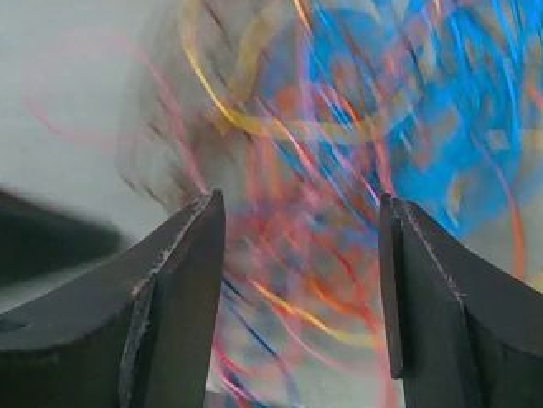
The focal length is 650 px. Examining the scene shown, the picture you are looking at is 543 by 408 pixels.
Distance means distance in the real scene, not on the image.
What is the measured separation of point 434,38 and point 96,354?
0.894 feet

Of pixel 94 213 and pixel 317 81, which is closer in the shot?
pixel 317 81

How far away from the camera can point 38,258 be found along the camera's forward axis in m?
0.228

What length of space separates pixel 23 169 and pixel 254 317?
0.230m

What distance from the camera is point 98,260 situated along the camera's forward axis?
0.769ft

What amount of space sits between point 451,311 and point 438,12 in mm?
252

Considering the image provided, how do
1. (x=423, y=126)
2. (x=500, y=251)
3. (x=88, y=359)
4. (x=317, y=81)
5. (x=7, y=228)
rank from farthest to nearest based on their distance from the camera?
(x=317, y=81) > (x=423, y=126) > (x=500, y=251) > (x=7, y=228) > (x=88, y=359)

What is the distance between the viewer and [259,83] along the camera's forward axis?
36.2 centimetres

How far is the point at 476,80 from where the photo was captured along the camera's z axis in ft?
0.956

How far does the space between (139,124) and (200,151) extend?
5.7 cm

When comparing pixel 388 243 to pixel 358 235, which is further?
pixel 358 235

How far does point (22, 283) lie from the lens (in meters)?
0.232

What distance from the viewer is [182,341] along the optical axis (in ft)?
0.360

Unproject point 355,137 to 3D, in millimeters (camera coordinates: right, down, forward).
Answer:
(43, -34, 323)

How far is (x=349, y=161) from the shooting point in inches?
12.74

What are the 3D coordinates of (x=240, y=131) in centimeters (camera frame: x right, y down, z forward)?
(-1.7, -4.2, 36.7)

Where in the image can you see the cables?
[444,76]

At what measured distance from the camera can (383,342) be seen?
0.311 meters
